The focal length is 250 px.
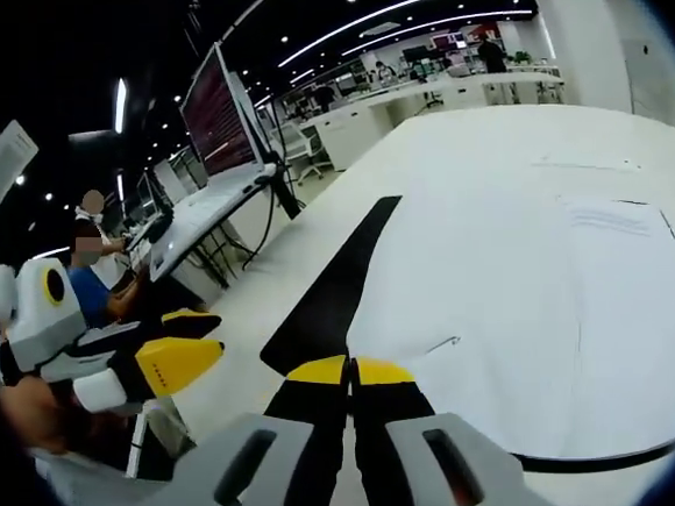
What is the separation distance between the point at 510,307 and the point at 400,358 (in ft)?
0.328

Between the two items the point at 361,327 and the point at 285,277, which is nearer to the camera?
the point at 361,327

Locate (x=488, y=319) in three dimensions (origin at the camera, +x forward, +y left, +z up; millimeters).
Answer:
(166, -121, -54)

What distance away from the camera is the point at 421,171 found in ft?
1.444

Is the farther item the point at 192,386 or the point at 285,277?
the point at 285,277

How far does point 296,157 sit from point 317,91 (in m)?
2.422

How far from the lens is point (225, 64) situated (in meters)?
0.262

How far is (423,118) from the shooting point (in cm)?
82.7

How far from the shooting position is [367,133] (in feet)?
7.682

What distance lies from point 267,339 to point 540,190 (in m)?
0.413

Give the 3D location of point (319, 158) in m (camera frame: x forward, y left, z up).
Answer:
(3.185, 0.252, 1.287)

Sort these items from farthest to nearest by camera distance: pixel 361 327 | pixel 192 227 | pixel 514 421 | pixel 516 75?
pixel 516 75 → pixel 192 227 → pixel 361 327 → pixel 514 421

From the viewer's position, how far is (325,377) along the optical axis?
8.6cm

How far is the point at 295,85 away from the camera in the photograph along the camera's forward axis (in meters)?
4.694

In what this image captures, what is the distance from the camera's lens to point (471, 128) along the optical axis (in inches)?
21.29

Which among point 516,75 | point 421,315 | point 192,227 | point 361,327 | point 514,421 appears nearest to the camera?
point 514,421

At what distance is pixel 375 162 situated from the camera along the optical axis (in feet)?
1.931

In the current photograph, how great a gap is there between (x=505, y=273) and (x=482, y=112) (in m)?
0.770

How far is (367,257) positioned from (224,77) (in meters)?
0.346

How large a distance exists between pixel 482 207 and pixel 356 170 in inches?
15.00

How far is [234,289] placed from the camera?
391 mm

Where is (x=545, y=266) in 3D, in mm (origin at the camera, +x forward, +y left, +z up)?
(166, -190, -13)

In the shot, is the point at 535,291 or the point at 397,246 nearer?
the point at 535,291
